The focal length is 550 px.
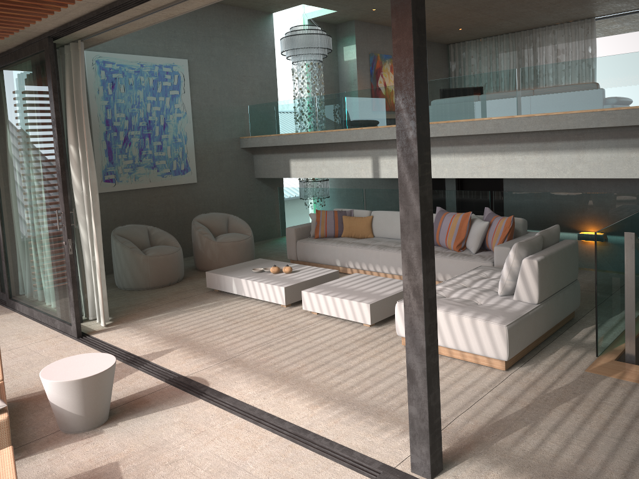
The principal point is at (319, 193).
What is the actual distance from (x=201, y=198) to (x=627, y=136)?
6409 mm

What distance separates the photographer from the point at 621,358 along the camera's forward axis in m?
4.37

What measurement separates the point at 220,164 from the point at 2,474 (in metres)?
7.28

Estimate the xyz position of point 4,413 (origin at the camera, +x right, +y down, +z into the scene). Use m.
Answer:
(-1.89, 1.32, 3.30)

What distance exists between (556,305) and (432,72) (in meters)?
10.9

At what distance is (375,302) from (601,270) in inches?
76.9

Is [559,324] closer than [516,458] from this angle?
No

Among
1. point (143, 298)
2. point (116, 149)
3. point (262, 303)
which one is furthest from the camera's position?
point (116, 149)

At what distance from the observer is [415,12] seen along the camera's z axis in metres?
2.66

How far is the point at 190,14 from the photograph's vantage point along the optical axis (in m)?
9.20

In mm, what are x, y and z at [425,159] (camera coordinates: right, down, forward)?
(532, -166, 2758)

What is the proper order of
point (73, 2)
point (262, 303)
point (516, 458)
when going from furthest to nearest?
point (262, 303) → point (73, 2) → point (516, 458)

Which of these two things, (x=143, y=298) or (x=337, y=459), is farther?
(x=143, y=298)

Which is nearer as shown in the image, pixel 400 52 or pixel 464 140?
pixel 400 52

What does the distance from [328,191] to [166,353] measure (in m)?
5.32

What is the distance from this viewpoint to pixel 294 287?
6.05m

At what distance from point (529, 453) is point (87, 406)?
2.71 m

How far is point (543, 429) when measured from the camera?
328cm

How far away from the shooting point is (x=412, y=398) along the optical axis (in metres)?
2.88

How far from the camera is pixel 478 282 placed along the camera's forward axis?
5149mm

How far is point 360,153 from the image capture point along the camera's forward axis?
8523 millimetres

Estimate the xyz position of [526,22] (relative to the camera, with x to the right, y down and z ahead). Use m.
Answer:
(4.81, -3.97, 12.78)

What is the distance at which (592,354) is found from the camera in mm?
4331
